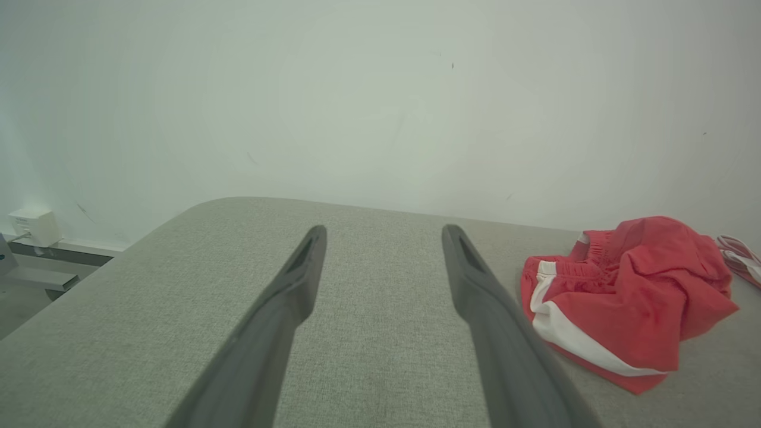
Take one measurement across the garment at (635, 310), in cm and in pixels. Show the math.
Physical span: about 15.6 cm
Endpoints: (598, 230), (666, 375)
Span in the image = sqrt((666 - 598)^2 + (375 - 230)^2) = 160 px
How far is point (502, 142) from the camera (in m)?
0.60
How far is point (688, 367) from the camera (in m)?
0.25
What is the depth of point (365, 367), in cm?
22.3
